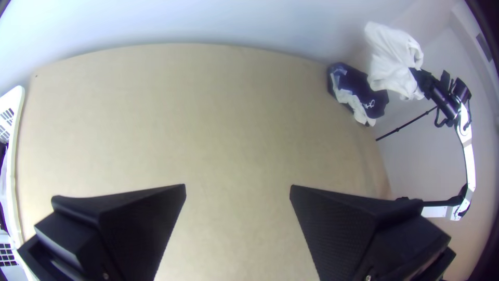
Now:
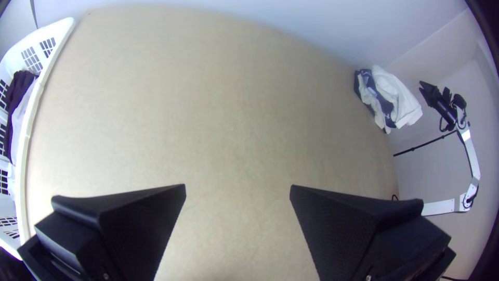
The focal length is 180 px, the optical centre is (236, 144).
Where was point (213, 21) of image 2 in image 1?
[161, 53]
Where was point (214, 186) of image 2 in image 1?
[195, 248]
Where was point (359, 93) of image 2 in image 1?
[334, 94]
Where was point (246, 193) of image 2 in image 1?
[227, 246]
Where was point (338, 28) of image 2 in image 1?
[303, 24]
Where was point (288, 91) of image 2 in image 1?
[255, 121]
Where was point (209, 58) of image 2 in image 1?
[162, 107]
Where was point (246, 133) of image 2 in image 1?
[215, 187]
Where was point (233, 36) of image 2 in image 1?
[186, 68]
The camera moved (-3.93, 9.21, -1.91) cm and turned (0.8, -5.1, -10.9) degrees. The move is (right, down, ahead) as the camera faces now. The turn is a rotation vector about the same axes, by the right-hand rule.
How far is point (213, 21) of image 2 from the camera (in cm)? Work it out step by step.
In image 1: (161, 53)
Lens distortion: too large to triangulate
Depth by eye ≈ 39.1 cm
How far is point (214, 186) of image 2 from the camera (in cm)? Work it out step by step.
In image 1: (195, 248)
Lens distortion: too large to triangulate
Depth by eye ≈ 26.9 cm
